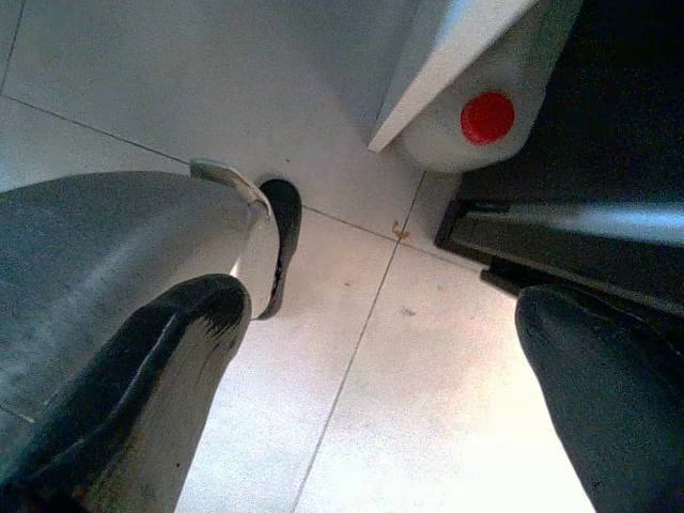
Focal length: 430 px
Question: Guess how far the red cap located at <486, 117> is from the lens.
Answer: 402 mm

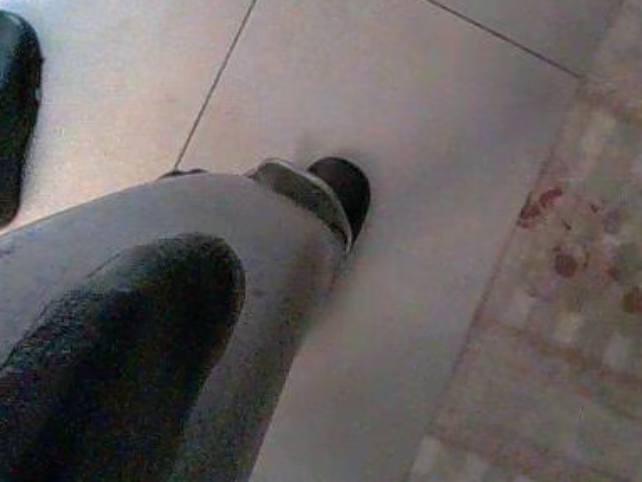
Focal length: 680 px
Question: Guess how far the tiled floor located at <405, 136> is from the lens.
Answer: 595 mm

